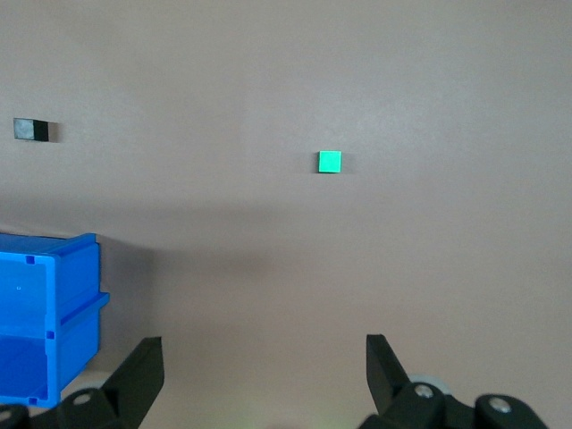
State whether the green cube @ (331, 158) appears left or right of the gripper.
right

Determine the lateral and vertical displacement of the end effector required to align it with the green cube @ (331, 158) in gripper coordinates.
9 centimeters right and 11 centimeters up

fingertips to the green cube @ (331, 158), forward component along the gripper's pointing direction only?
42 centimeters

